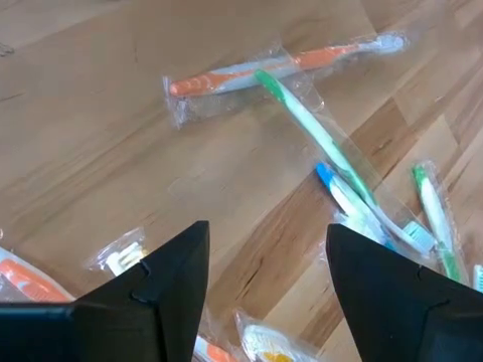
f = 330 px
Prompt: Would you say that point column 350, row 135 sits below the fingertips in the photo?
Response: no

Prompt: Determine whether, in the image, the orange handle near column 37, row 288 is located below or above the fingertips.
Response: below

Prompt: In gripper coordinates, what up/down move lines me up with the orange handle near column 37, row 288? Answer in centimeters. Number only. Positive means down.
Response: 2.9

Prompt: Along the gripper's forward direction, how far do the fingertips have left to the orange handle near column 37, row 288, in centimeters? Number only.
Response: 1.2

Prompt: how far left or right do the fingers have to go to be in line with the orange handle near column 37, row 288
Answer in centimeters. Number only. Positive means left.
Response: 9.1

